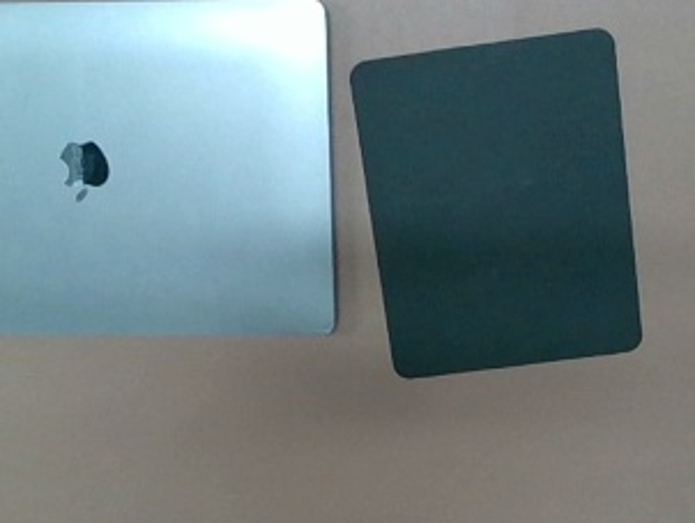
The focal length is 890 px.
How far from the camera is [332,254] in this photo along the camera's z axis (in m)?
0.57

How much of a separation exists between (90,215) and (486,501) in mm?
320

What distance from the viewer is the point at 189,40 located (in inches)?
21.47

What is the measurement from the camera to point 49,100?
562mm

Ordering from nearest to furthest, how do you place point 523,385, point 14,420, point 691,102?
point 691,102 < point 523,385 < point 14,420

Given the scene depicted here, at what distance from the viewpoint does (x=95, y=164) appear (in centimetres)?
56.8

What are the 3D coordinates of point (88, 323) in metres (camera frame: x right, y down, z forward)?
(-0.168, 0.040, 0.596)

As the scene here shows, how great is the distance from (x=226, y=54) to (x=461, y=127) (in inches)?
5.91

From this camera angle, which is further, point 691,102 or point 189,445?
point 189,445

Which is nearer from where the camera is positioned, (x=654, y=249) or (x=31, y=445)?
(x=654, y=249)

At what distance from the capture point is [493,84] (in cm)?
54.0

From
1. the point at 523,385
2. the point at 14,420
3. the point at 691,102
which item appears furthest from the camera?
the point at 14,420

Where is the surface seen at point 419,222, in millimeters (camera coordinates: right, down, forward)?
(47, -25, 564)

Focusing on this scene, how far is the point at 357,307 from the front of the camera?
581 millimetres

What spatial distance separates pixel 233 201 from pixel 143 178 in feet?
0.19

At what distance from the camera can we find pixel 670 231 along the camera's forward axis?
548mm

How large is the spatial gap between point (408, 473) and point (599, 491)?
0.13m

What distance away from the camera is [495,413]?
587 mm

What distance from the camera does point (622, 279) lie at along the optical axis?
0.56 metres

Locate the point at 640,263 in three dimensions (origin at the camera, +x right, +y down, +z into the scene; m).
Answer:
(0.187, 0.001, 0.555)

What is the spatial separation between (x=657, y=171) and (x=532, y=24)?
120 mm

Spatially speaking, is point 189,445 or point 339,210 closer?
point 339,210

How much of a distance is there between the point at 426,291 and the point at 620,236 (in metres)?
0.13
